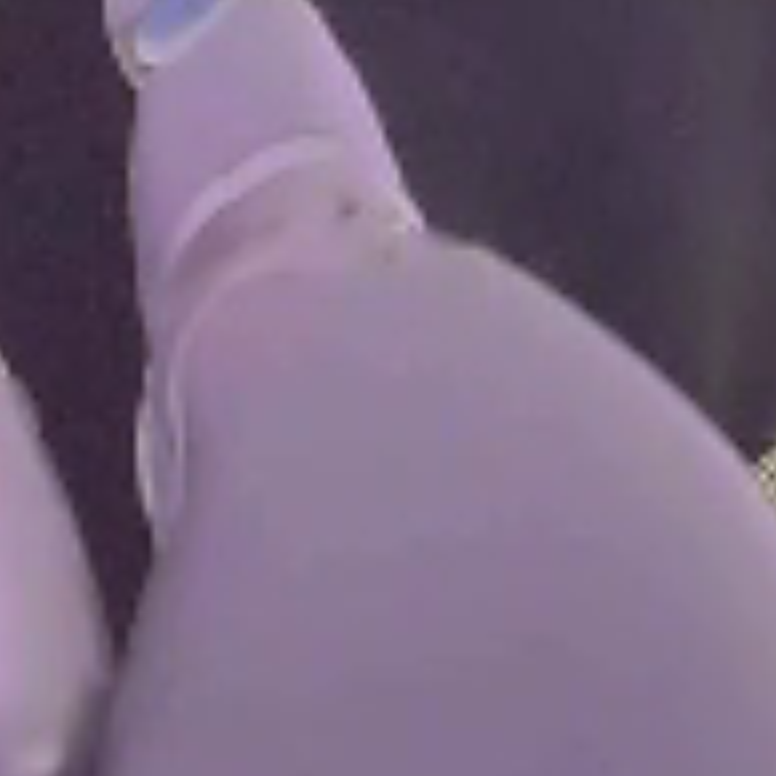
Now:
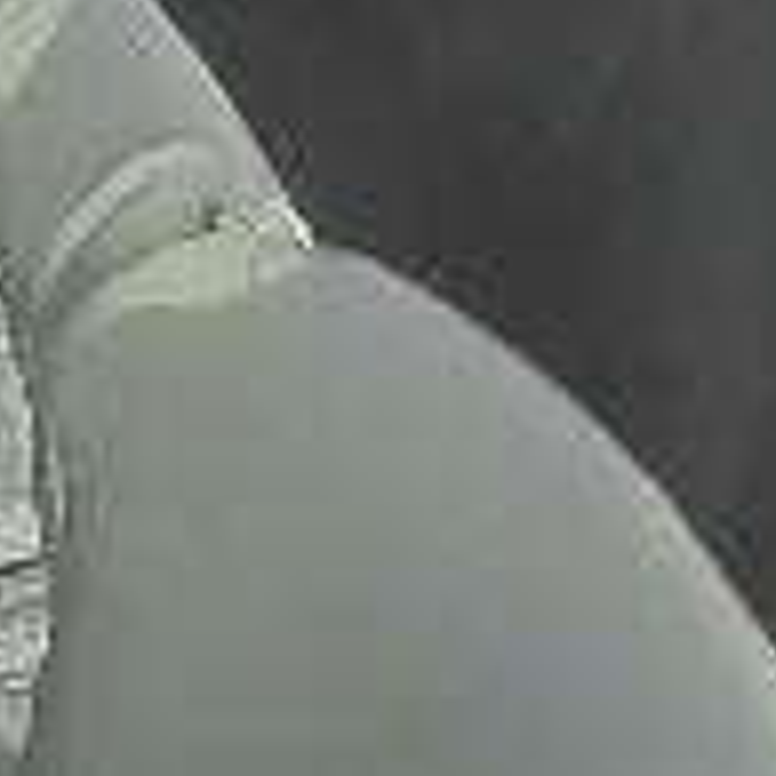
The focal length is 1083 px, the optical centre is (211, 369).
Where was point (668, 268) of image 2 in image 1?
[660, 1]
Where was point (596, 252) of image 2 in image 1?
out of view
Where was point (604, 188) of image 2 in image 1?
out of view
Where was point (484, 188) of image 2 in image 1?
out of view
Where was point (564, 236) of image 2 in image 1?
out of view
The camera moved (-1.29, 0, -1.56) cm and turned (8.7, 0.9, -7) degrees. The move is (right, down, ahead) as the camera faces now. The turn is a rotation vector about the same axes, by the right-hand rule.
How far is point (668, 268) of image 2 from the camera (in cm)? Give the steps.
In image 1: (660, 1)
Lens distortion: too large to triangulate
Estimated depth ≈ 99.7 cm
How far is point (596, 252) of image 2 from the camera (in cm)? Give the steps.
In image 1: out of view, so can't triangulate
Estimated depth ≈ 100.7 cm
